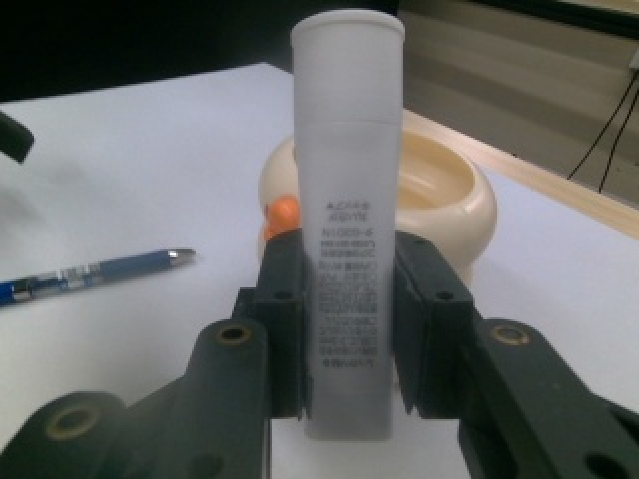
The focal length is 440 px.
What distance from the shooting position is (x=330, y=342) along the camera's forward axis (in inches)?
3.57

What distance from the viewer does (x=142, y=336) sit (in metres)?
0.217

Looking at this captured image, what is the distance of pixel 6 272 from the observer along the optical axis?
9.48 inches

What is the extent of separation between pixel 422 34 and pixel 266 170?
1587mm

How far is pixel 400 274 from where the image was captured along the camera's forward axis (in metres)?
0.089

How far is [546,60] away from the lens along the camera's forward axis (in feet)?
4.308

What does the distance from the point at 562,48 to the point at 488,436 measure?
4.943 feet

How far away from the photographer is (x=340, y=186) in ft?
0.291

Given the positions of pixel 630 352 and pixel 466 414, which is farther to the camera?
pixel 630 352

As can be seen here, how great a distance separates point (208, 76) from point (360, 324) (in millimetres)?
519

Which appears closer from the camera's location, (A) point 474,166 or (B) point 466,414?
(B) point 466,414

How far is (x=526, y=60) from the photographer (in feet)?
4.442

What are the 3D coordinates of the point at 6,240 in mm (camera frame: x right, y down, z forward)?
(-193, 1, 261)

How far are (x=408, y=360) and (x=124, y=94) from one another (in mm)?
485

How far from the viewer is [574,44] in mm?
1252

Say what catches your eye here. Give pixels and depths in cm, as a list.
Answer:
- white tube [346, 200]: 8.9 cm

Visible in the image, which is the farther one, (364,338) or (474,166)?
(474,166)

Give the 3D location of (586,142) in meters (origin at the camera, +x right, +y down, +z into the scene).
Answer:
(0.805, -0.293, 1.322)
